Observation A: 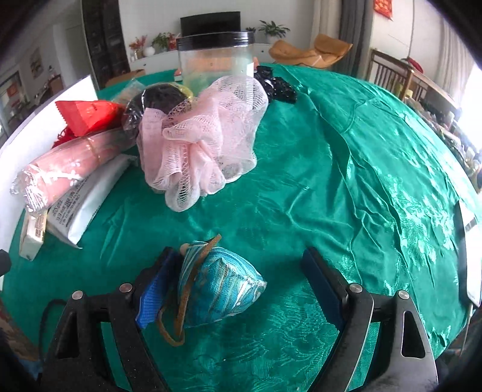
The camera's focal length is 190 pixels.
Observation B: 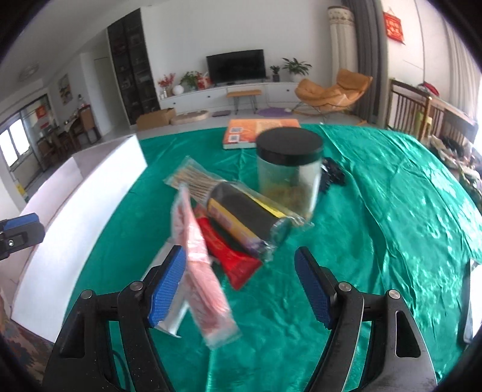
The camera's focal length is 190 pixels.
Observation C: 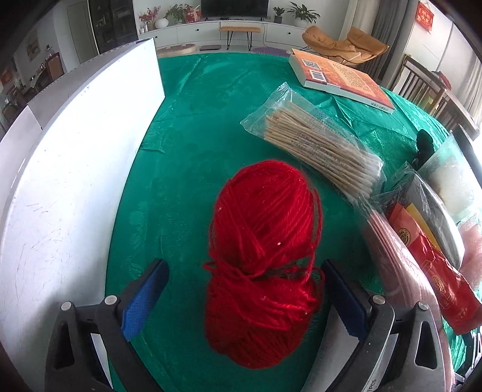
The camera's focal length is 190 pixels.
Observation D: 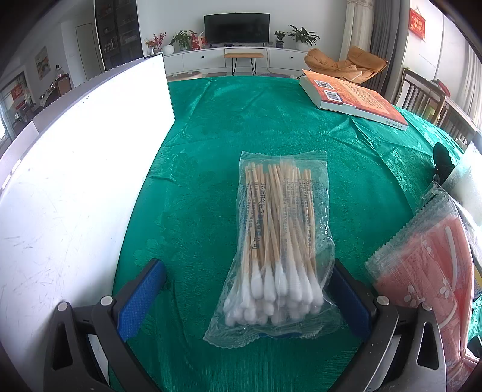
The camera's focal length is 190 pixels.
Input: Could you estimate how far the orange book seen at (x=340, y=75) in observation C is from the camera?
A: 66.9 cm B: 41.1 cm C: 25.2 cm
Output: C
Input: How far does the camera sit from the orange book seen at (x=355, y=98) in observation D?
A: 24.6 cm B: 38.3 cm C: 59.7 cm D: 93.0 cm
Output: A
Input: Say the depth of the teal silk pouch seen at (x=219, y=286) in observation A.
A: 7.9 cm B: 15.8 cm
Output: A
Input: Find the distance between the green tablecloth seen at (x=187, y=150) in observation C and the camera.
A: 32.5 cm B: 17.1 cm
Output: B
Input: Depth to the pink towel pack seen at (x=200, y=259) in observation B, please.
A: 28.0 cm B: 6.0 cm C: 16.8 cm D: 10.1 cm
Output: C
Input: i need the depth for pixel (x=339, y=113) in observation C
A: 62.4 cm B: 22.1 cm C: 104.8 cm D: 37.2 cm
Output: B
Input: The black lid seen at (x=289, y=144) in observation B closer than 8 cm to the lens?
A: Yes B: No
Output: B
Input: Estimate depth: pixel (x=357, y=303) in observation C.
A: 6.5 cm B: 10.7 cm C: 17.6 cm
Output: A
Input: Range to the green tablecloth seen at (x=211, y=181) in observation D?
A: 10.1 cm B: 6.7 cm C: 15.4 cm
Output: C
